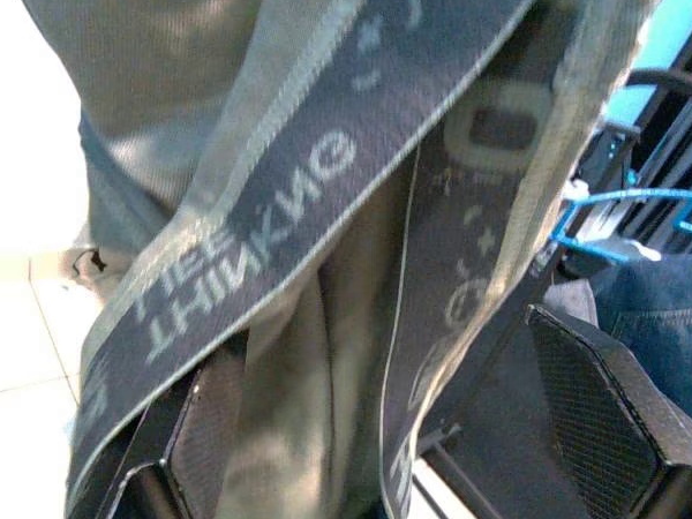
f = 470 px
farther from camera: the surface at [380, 164] or the surface at [22, 356]?
The surface at [22, 356].

How far away does the surface at [687, 276] sit from the point where this was shot?
37.1 cm.

the camera and the surface at [586, 82] more than 4.3 cm apart?
Yes.

How far from the camera would you say the surface at [581, 422] is?
8.4 cm.

Estimate depth: the surface at [423, 106].
7.3 cm.

Find the distance between the surface at [239, 353] and the camera.
9.1 cm.

How far is it from the surface at [380, 164] over to the surface at [22, 356]?
107.2 cm.

Measure the surface at [586, 82] to the surface at [581, 422], straight line.
6.0 cm.

